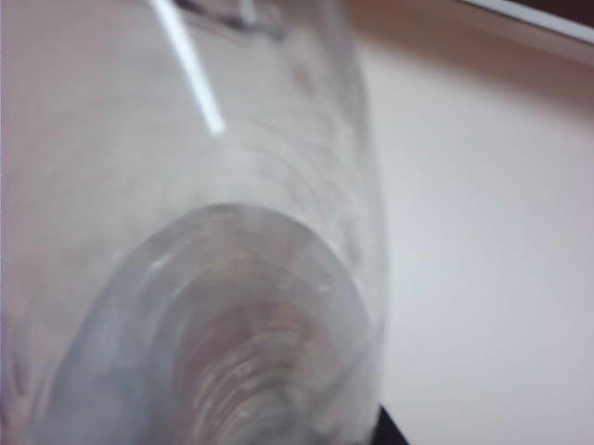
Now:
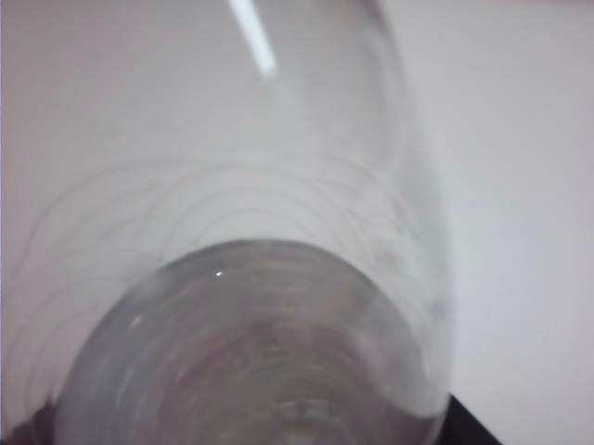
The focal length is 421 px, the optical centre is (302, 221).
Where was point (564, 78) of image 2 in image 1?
out of view
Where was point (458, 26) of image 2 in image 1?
[530, 164]
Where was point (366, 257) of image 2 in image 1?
[419, 428]
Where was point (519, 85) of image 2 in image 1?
[581, 252]
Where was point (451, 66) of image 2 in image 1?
[519, 215]
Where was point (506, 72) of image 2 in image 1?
[570, 233]
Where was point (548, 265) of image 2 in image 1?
out of view
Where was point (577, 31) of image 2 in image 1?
out of view
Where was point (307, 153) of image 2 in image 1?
[373, 297]
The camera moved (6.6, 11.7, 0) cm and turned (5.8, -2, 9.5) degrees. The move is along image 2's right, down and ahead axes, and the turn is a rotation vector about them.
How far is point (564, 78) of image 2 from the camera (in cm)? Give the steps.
Same point in image 1: out of view, so can't triangulate
Depth ≈ 31.1 cm
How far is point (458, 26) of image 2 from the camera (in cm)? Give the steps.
Same point in image 1: (530, 164)
Lens distortion: small
Corrected for the turn = (530, 164) rotated by (-5.8, 2, -9.5) degrees = (537, 168)
Parallax in y = 168 − 26 = 142 px
Pixels from centre = 168 − 221 = -53 px
Depth = (focal length × move down − pixels from centre × move ahead) ÷ parallax = (421 × 11.7 − (-53) × 0) ÷ 142 = (4925.7 − 0) ÷ 142 = 4925.7 ÷ 142 = 34.7 cm
